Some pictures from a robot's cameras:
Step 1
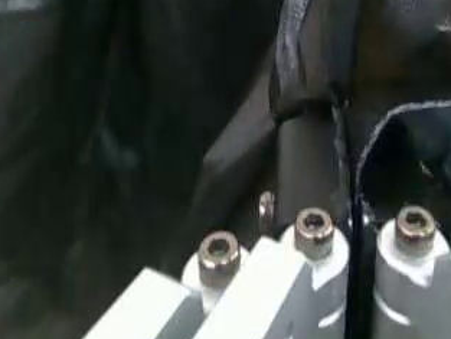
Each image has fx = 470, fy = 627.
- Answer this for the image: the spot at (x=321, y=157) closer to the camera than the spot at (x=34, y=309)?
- Yes
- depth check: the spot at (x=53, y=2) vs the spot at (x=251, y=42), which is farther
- The spot at (x=251, y=42)
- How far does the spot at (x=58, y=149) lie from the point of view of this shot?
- Around 37.2 centimetres
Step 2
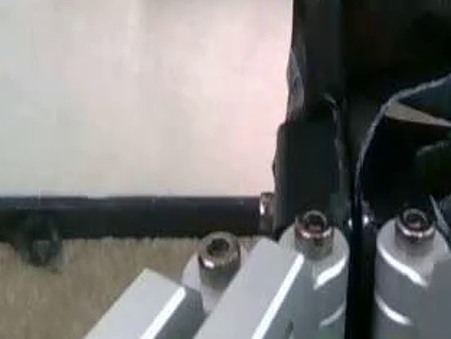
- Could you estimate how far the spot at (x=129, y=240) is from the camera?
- Around 59.9 centimetres
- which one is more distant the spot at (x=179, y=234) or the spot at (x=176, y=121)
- The spot at (x=179, y=234)
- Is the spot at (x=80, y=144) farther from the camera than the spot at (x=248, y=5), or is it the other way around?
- The spot at (x=80, y=144)
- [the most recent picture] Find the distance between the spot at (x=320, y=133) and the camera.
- Around 11.6 centimetres
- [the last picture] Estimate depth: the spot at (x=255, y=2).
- Around 44.3 centimetres
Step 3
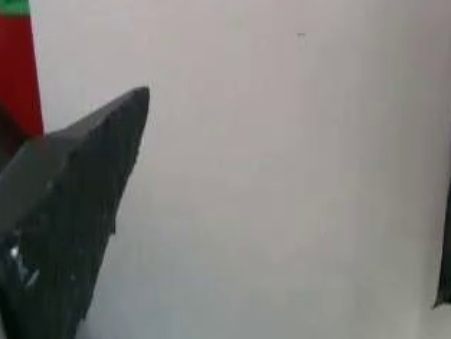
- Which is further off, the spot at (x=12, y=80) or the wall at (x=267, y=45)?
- The spot at (x=12, y=80)
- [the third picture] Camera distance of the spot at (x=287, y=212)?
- Around 50.8 centimetres
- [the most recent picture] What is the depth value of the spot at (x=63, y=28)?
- Around 48.8 centimetres
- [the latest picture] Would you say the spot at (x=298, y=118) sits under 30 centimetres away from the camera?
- No
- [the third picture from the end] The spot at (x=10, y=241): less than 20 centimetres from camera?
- No
